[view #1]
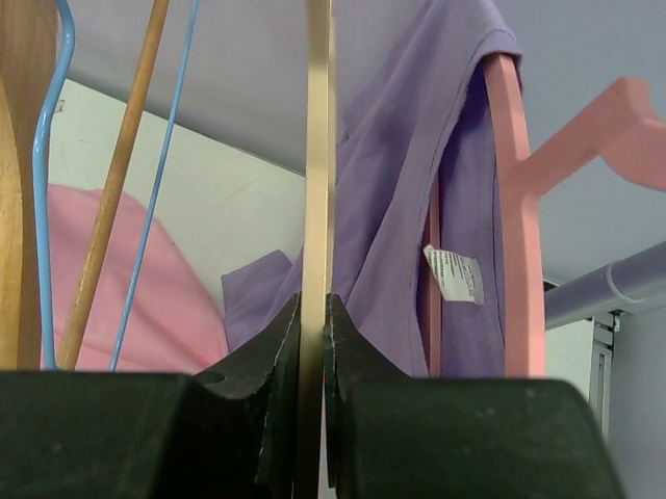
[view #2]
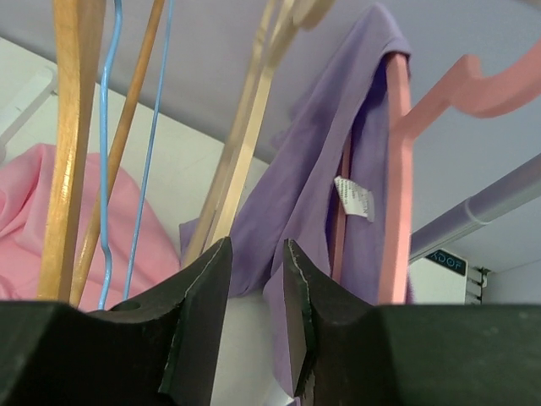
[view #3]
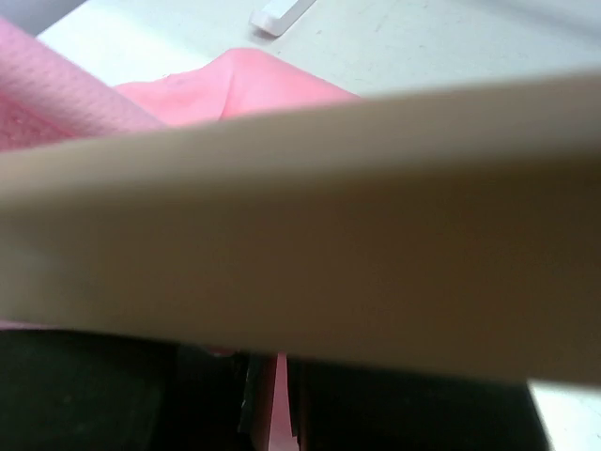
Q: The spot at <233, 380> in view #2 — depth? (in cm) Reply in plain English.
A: The depth is 46.0 centimeters.
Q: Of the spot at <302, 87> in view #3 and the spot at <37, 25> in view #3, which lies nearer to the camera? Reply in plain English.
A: The spot at <302, 87> in view #3, I think.
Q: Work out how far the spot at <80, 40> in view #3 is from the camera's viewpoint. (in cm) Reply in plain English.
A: Roughly 46.4 centimeters from the viewpoint.
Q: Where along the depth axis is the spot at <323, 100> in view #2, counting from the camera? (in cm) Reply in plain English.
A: The depth is 37.0 centimeters.
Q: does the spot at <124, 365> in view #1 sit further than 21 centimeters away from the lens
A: yes
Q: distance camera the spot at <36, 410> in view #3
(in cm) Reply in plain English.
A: It's 3.1 centimeters away.
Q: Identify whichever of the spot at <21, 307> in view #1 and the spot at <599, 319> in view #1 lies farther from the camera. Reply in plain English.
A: The spot at <599, 319> in view #1 is the more distant one.
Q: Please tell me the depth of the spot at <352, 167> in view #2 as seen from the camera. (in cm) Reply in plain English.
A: Its depth is about 26.4 centimeters.
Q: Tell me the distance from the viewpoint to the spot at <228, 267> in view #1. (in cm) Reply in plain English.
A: About 52.1 centimeters.
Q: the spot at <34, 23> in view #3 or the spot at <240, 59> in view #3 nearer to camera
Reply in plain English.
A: The spot at <240, 59> in view #3, it seems.
